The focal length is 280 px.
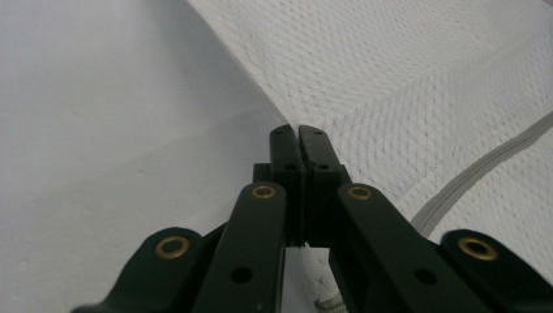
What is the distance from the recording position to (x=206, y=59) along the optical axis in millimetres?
145

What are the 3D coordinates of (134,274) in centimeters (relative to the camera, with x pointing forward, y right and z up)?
(5.3, -2.6, -2.2)

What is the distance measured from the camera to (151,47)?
138 mm

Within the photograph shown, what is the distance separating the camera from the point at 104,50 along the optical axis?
13.0 centimetres

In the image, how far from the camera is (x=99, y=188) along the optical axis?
11.0 cm

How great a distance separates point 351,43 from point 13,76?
0.561 feet

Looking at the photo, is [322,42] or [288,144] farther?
[322,42]

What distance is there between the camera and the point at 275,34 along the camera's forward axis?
0.524 ft

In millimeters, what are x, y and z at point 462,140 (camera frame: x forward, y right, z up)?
(175, 116, 10)

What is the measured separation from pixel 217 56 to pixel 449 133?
5.70 inches

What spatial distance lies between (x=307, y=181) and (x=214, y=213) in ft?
0.174

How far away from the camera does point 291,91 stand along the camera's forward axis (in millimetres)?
144

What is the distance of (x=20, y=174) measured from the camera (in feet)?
0.339

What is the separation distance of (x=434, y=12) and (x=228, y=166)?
209mm

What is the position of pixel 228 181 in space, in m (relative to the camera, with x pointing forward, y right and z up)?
(0.127, -0.021, -0.011)

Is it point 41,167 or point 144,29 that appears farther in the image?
point 144,29

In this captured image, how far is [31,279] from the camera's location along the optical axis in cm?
9.4

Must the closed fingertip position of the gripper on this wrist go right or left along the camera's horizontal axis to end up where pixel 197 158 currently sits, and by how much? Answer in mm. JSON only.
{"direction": "left", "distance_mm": 45}

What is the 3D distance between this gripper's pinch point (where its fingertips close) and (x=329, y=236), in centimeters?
3.6

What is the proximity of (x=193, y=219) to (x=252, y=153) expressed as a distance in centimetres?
4.0

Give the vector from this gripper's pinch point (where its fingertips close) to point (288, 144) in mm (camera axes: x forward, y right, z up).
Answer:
(-17, -6, 6)

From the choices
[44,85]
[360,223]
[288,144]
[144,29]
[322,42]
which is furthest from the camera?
[322,42]

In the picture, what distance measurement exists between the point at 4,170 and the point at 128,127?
0.044 metres

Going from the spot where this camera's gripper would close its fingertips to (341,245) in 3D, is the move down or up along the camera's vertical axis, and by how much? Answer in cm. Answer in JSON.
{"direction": "down", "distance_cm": 2.2}

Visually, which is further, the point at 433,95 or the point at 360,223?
the point at 433,95

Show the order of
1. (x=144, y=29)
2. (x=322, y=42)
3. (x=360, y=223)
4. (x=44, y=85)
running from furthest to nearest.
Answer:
(x=322, y=42)
(x=144, y=29)
(x=44, y=85)
(x=360, y=223)

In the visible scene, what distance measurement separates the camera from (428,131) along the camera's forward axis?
16.8 centimetres
